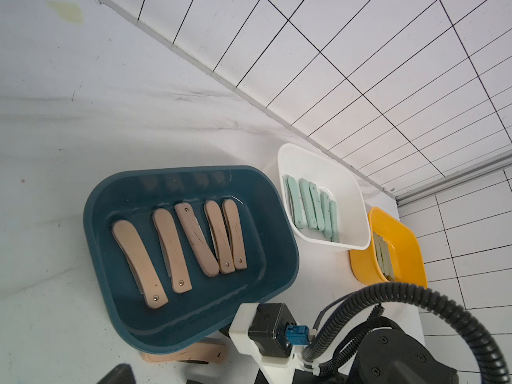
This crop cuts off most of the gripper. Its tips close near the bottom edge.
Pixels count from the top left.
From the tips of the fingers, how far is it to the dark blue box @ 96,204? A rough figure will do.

around 20 centimeters

